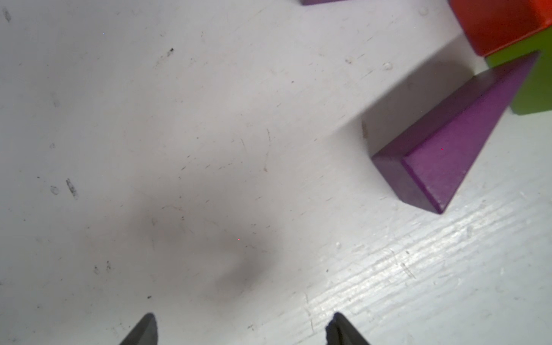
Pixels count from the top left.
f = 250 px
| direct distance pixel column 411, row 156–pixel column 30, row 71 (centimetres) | 19 |
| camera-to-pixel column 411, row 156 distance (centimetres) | 11 |
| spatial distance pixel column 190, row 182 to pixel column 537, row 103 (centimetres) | 15 |
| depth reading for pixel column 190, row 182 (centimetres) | 13 |
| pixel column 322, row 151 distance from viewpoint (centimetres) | 13 |
